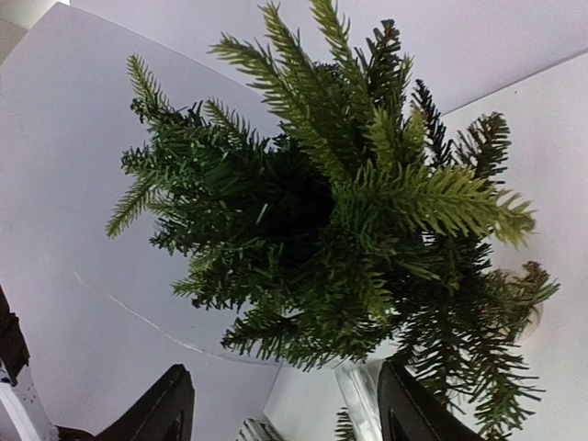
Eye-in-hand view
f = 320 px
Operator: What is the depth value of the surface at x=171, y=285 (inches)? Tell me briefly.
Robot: I'd estimate 24.5 in.
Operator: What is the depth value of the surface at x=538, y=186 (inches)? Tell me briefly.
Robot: I'd estimate 12.3 in.
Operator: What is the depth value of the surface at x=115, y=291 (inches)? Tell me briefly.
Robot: I'd estimate 22.5 in.
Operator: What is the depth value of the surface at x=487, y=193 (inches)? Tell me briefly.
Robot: I'd estimate 3.2 in.
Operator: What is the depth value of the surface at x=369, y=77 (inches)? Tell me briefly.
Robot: I'd estimate 5.1 in.
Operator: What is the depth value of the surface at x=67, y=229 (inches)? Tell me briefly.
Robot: I'd estimate 21.4 in.
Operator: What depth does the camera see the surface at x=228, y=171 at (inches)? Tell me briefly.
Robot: Approximately 6.0 in.
